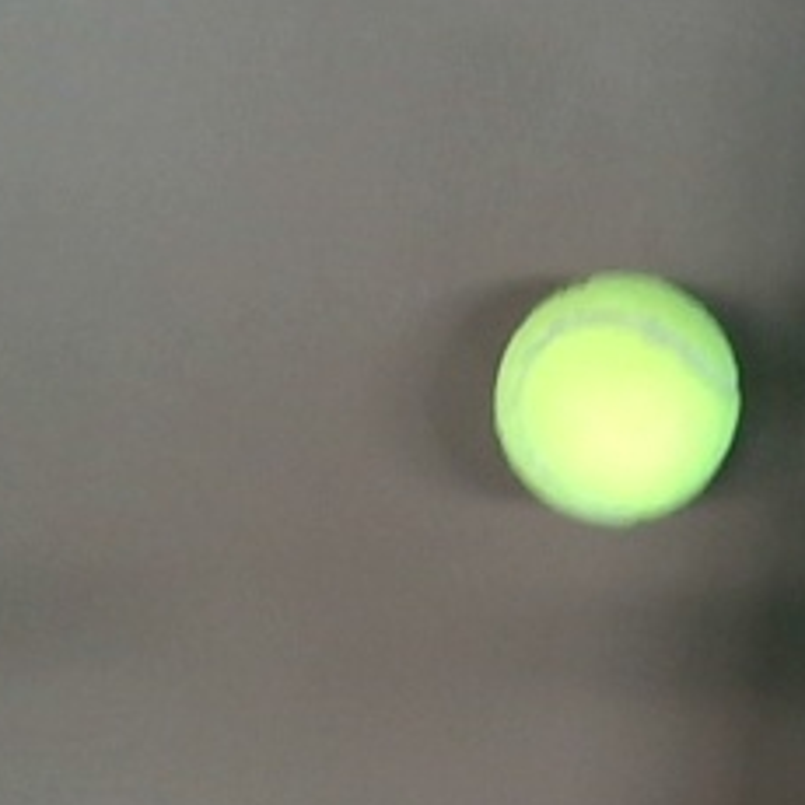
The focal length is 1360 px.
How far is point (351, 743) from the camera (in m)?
0.438
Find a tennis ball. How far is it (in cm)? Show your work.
Location: (614, 386)
Edges: (616, 274), (616, 526)
Apparent size = 526 − 274 = 252 px
Actual size ≈ 6.8 cm
Depth = focal length × actual size ÷ apparent size = 1360 × 6.8 ÷ 252 = 36.7 cm
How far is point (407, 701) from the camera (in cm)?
43.4
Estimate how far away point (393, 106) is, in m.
0.373
